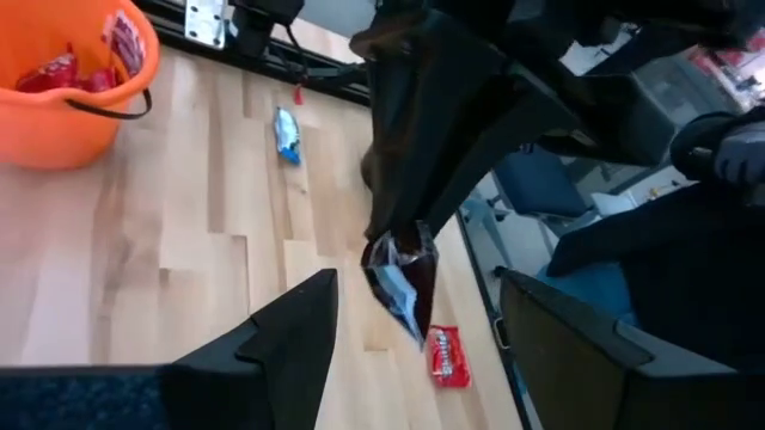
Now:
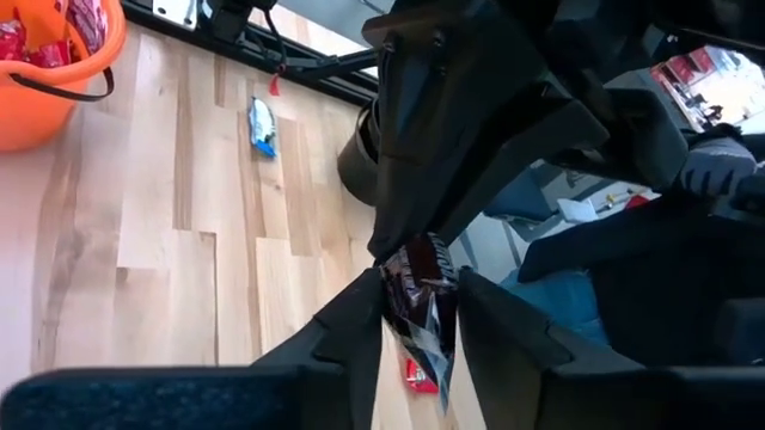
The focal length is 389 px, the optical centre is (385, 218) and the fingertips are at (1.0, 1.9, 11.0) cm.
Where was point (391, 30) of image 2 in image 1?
[372, 43]
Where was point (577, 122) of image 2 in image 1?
[546, 109]
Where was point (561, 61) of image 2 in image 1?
[525, 54]
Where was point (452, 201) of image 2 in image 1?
[436, 189]
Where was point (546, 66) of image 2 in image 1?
[517, 61]
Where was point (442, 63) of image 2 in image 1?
[417, 68]
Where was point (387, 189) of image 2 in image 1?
[379, 183]
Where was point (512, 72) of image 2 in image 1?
[474, 67]
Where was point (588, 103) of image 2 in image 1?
[564, 91]
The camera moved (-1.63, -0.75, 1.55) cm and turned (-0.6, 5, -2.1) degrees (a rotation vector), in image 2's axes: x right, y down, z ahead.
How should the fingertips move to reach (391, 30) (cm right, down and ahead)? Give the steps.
In image 1: (372, 43)
Lens distortion: small
Without the rotation = (372, 43) rotated by (0.6, -5, 2.1) degrees = (344, 36)
Parallax in x = 344 - 391 = -47 px
Pixels from centre = 344 - 385 = -41 px
Depth = (focal length · move right - pixels from centre · move ahead) / parallax = (389 · (-1.63) - (-41) · 1.55) / (-47) = (-634.07 - (-63.55)) / (-47) = -570.52 / (-47) = 12.1 cm
Right of the camera = (x - centre x) · depth / focal length = (391 - 385) · 12.1 / 389 = 0.2 cm
Down from the camera = (y - centre y) · depth / focal length = (30 - 218) · 12.1 / 389 = -5.8 cm
From the fingertips = (right, down, depth) - fingertips = (0.2, -5.8, 12.1) - (1.0, 1.9, 11.0) = (-0.8, -7.7, 1.1) cm
Between the fingers? no
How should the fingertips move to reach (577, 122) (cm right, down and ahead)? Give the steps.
In image 1: (546, 109)
Lens distortion: small
Without the rotation = (546, 109) rotated by (0.6, -5, 2.1) degrees = (512, 113)
Parallax in x = 512 - 577 = -65 px
Pixels from centre = 512 - 385 = 127 px
Depth = (focal length · move right - pixels from centre · move ahead) / parallax = (389 · (-1.63) - 127 · 1.55) / (-65) = (-634.07 - 196.85) / (-65) = -830.92 / (-65) = 12.8 cm
Right of the camera = (x - centre x) · depth / focal length = (577 - 385) · 12.8 / 389 = 6.3 cm
Down from the camera = (y - centre y) · depth / focal length = (122 - 218) · 12.8 / 389 = -3.2 cm
From the fingertips = (right, down, depth) - fingertips = (6.3, -3.2, 12.8) - (1.0, 1.9, 11.0) = (5.3, -5.1, 1.8) cm
Between the fingers? no
